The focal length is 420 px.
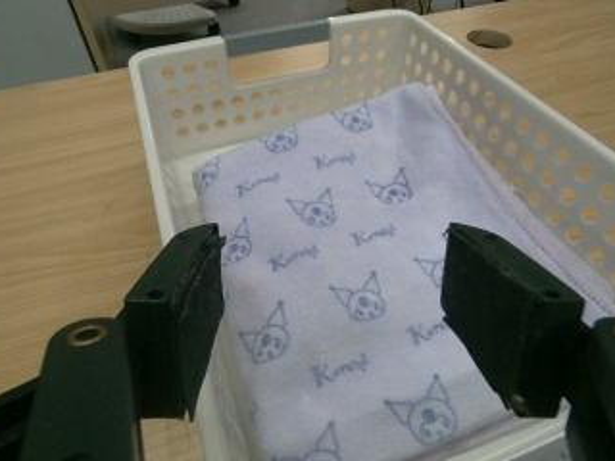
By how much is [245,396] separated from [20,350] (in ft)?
0.436

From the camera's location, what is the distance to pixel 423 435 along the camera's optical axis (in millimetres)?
174

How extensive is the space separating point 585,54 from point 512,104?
29.1cm

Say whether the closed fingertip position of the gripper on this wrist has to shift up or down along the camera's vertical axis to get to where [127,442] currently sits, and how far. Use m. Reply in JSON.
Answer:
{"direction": "down", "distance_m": 0.016}

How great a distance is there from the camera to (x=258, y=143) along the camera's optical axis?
26.6cm

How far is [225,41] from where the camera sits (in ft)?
0.937

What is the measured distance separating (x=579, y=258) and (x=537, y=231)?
0.081ft

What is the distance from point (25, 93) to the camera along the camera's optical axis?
39.6 cm

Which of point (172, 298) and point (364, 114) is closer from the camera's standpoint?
point (172, 298)

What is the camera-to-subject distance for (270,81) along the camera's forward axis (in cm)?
31.5

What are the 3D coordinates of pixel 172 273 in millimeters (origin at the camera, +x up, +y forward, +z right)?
(-8, 77, -25)

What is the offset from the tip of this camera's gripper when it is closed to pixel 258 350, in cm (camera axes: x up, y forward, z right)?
(-4.8, 8.0, -2.8)

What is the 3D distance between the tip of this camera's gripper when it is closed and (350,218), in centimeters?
13.2

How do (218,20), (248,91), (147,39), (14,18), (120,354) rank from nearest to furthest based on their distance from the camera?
1. (120,354)
2. (248,91)
3. (14,18)
4. (147,39)
5. (218,20)

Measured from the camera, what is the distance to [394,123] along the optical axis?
0.922 ft

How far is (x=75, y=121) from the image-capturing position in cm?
36.2

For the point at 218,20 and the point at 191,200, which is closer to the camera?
the point at 191,200

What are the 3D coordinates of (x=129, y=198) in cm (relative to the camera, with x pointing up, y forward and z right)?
(2.3, 29.8, -13.0)

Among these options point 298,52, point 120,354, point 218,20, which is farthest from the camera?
point 218,20

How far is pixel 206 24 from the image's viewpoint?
1.716 metres

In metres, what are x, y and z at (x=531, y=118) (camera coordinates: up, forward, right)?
(0.063, 0.236, 0.124)

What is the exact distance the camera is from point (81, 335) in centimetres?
6.5

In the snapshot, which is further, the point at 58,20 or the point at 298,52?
the point at 58,20

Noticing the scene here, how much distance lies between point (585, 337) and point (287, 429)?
13.6cm

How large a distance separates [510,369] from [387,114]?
23.1 cm

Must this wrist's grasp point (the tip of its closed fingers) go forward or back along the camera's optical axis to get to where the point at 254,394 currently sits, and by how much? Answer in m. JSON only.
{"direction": "forward", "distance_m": 0.070}

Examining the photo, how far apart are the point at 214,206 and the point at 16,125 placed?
0.805ft
